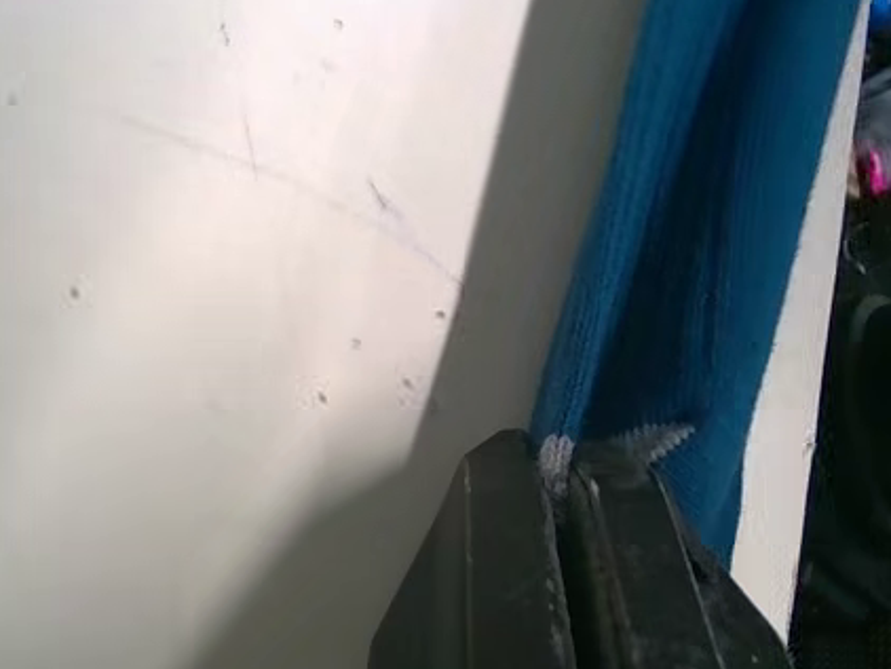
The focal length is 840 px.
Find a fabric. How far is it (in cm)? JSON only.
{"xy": [659, 353], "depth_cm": 10.4}
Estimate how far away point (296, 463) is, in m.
0.084
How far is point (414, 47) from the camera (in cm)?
10.1
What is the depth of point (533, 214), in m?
0.108
